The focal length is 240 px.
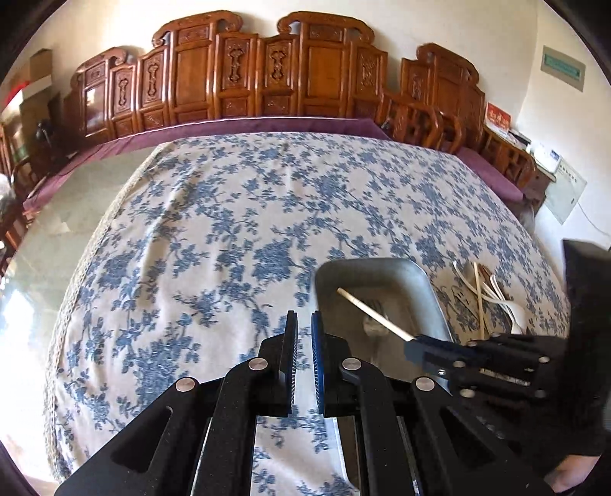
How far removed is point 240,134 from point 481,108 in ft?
5.371

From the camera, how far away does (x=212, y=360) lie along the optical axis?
0.642 feet

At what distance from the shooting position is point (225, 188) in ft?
1.278

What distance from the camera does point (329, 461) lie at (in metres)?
0.139

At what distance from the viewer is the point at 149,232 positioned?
301mm

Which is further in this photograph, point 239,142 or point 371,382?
point 239,142

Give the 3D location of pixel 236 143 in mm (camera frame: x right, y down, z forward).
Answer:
(-173, -265, 535)

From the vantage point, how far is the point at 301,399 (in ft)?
0.590

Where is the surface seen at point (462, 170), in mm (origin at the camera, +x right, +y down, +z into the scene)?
(501, -255, 604)

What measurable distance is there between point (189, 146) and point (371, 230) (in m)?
0.491

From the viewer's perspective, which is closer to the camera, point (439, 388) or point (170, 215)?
point (439, 388)

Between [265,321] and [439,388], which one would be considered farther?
[265,321]

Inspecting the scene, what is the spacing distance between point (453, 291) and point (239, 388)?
311 millimetres

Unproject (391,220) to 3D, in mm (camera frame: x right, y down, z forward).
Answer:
(139, -45, 365)

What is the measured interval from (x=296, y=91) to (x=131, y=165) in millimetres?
922

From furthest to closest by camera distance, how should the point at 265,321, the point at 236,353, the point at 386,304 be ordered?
the point at 386,304, the point at 265,321, the point at 236,353

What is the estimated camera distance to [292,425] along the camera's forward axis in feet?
0.532

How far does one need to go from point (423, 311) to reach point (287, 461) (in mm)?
199

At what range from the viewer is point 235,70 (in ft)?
3.043

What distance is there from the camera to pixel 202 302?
23.8 cm

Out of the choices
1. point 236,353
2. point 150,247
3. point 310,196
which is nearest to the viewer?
point 236,353

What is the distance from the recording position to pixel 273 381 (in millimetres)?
72

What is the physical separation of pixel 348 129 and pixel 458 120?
0.507 metres
